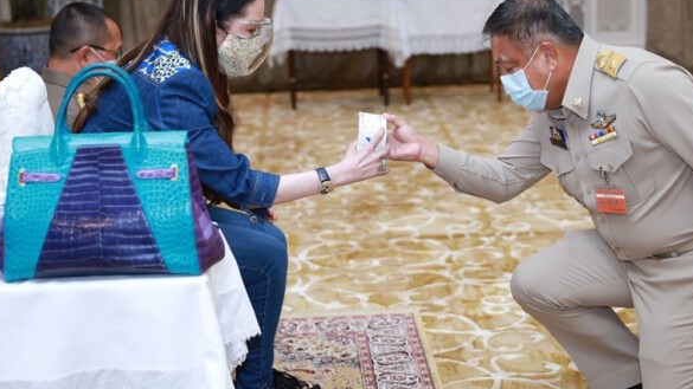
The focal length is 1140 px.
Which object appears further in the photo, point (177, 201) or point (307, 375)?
point (307, 375)

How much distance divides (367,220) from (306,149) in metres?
1.61

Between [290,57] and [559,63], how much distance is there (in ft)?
18.5

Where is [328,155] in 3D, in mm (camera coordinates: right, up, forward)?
(-106, 234, 6832)

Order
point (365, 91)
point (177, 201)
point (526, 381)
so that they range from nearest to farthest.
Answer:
point (177, 201) < point (526, 381) < point (365, 91)

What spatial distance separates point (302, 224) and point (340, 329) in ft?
5.04

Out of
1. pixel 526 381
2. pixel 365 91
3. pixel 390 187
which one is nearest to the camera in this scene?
pixel 526 381

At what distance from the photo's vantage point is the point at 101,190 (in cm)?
224

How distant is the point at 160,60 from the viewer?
2.83 meters

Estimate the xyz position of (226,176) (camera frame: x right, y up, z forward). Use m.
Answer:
(-0.30, 0.04, 2.84)

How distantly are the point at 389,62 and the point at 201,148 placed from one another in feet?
20.6

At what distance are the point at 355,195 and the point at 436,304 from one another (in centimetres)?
182

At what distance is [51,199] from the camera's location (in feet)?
7.35

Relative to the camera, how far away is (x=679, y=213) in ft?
9.72

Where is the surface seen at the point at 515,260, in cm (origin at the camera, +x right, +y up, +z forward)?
(71, -28, 475)

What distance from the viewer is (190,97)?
279 cm

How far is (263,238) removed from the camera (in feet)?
10.0

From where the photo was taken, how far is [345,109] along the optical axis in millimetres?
8490

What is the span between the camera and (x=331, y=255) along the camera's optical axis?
496 cm

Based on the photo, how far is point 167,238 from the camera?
2.23m

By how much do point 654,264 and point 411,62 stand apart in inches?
257

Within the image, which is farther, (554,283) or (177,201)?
(554,283)

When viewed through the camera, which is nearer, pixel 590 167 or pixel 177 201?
pixel 177 201
